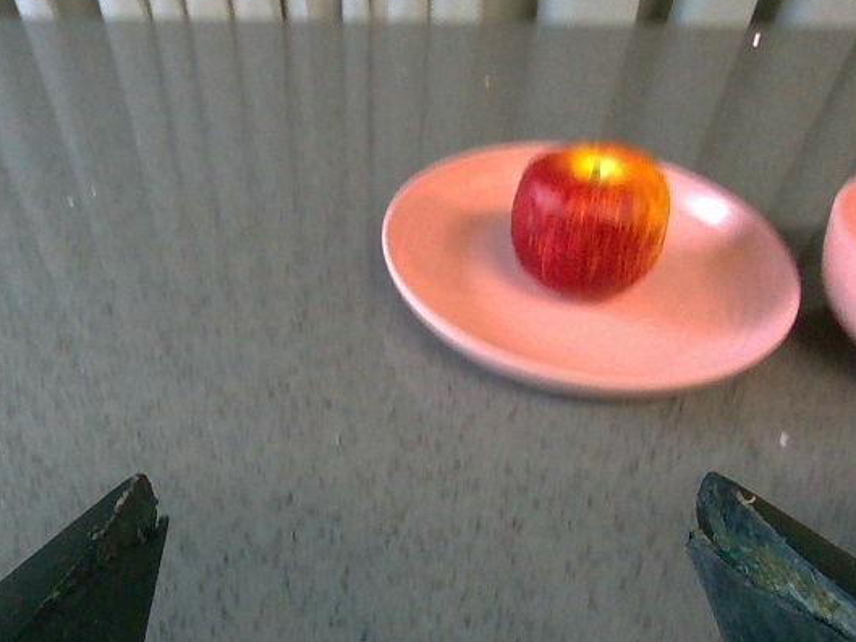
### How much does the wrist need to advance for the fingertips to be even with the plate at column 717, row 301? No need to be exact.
20cm

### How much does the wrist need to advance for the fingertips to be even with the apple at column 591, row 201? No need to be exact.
19cm

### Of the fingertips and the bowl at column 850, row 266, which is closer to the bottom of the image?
The fingertips

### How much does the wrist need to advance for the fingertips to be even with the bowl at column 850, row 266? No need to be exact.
17cm

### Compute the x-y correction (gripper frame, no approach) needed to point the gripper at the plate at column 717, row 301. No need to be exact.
Right 16cm and down 7cm

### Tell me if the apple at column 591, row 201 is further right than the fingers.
Yes

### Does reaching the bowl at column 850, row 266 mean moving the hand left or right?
Right

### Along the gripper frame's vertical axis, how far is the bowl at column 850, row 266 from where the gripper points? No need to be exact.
Down 3cm

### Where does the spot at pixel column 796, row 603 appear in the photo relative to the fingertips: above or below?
Below

